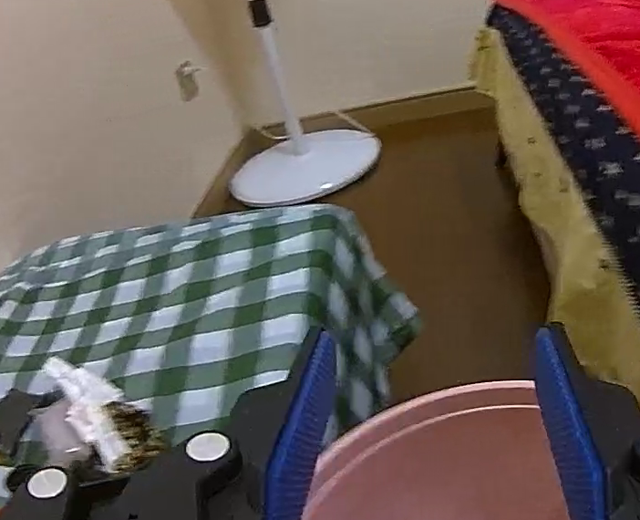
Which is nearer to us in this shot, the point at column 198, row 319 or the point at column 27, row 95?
The point at column 198, row 319
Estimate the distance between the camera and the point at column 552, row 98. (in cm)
48.9 centimeters
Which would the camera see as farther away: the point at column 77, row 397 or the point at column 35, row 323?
The point at column 35, row 323
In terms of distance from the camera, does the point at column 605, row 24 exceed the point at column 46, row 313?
No
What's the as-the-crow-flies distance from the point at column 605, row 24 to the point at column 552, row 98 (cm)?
9.1 centimeters
